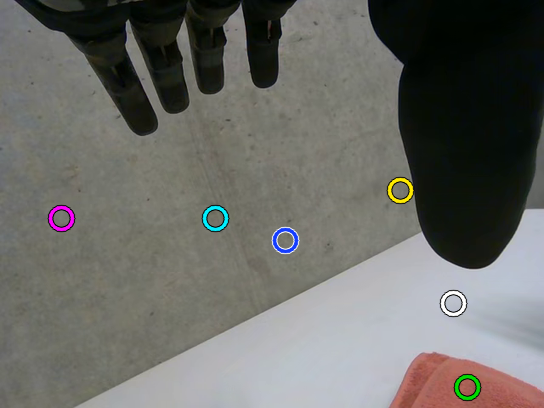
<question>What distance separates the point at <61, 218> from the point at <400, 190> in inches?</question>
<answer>~31.0 inches</answer>
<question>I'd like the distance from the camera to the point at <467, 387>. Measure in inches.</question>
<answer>~11.6 inches</answer>
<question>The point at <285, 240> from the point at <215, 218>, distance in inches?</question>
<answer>~6.7 inches</answer>
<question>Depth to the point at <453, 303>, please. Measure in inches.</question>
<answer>~20.1 inches</answer>
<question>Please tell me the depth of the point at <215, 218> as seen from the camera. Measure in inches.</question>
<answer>~28.1 inches</answer>
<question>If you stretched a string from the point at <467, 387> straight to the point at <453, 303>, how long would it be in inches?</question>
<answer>~9.5 inches</answer>
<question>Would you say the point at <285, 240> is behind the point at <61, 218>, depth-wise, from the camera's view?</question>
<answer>yes</answer>
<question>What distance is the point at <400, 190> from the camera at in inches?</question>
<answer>~35.1 inches</answer>
